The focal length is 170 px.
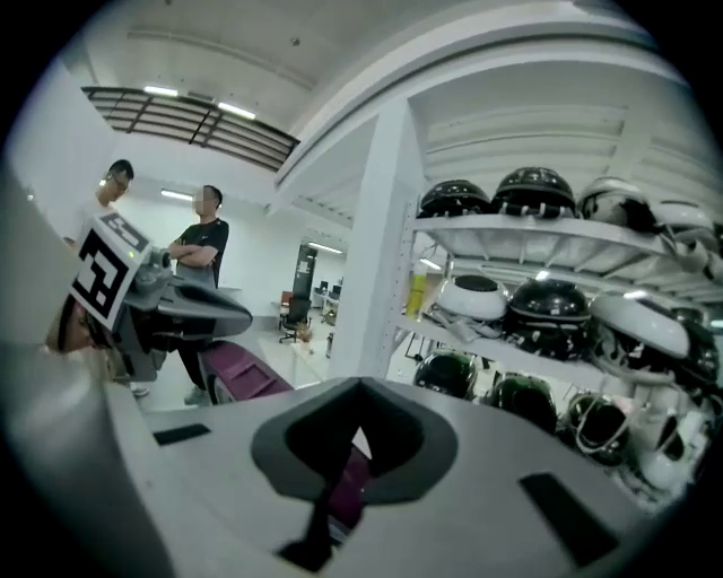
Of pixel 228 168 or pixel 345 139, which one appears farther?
pixel 228 168

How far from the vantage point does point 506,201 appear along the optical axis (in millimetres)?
413

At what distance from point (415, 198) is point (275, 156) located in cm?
298.5

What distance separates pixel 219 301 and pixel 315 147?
6.385 ft

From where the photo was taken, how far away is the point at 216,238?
2.917 ft

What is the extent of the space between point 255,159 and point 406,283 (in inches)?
123.38

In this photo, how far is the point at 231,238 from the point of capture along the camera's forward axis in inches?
114.88

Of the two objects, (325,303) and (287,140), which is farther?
(325,303)

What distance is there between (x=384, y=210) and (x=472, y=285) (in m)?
0.456

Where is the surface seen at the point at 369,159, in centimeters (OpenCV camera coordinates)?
(3.4, -69.2, 76.1)

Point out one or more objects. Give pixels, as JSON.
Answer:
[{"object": "lid", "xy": [244, 373]}]

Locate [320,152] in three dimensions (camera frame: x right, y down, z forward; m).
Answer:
(-0.393, -1.267, 1.278)

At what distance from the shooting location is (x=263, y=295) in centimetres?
363.2

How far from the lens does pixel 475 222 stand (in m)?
0.505

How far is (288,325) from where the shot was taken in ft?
11.254

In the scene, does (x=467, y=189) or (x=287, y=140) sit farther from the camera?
(x=287, y=140)

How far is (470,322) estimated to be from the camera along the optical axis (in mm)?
508

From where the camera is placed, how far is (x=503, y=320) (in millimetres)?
516
